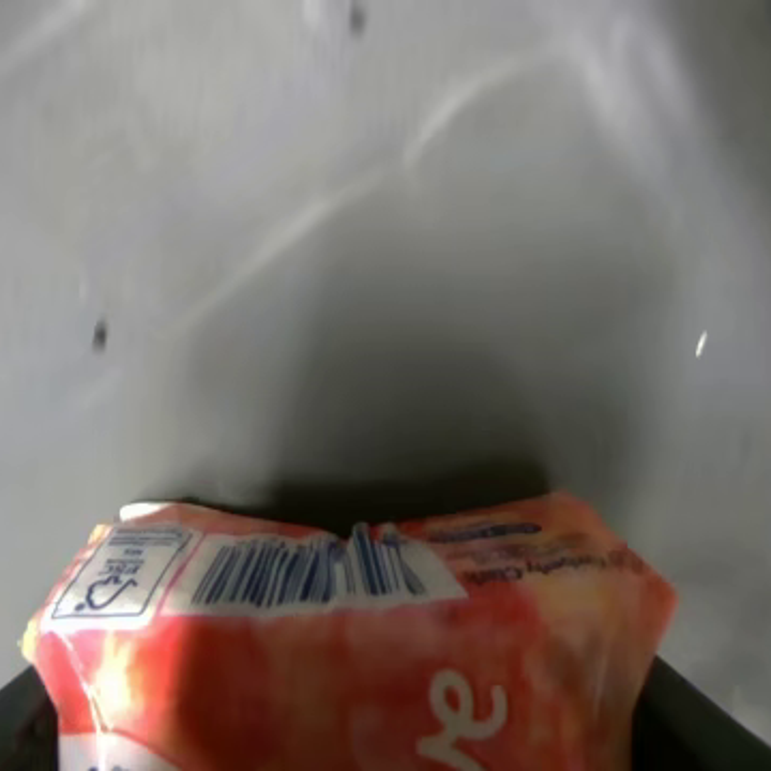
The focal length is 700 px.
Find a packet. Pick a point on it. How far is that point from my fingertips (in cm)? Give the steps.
Where the fingertips would meet: pixel (347, 633), depth ≈ 9.5 cm
Packet: pixel (247, 643), depth ≈ 6.1 cm
Ahead = object depth - fingertip depth = 6.1 - 9.5 = -3.4 cm
Right of the fingertips ≈ -0.8 cm
Down from the fingertips ≈ -1.1 cm
Distance = sqrt(ahead^2 + right^2 + down^2) = sqrt((-3.4)^2 + (-0.8)^2 + (-1.1)^2) = 3.7 cm
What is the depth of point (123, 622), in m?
0.063
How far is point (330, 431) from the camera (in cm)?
9.5
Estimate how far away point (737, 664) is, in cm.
10.5
